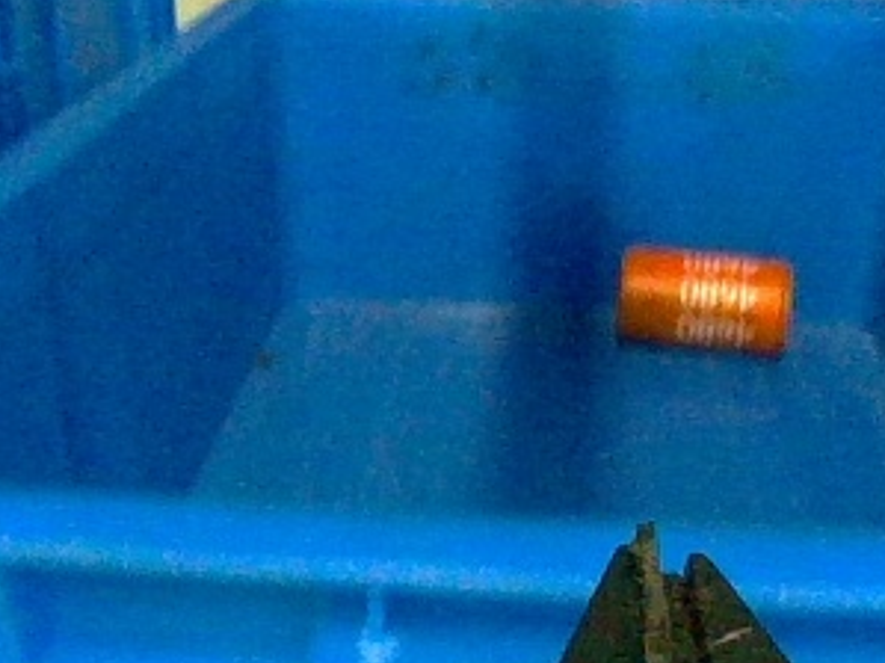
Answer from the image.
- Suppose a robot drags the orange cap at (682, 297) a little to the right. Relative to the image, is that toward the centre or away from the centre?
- away from the centre
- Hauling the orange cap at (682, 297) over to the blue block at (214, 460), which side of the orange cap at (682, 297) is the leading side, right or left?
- left
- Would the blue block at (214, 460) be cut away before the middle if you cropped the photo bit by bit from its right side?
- no
